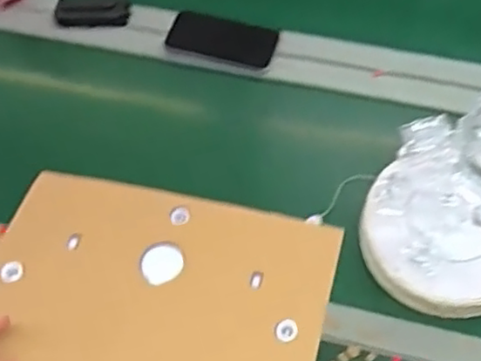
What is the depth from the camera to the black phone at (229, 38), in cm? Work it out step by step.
Edge pixels: (168, 29), (274, 53)
True size across the view ≈ 15.4 cm
Size in the image = √((274 - 168)² + (53 - 29)²) = 109 px
Focal length ≈ 630 px
Depth = focal length · true size / size in the image = 630 · 15.4 / 109 = 89.0 cm
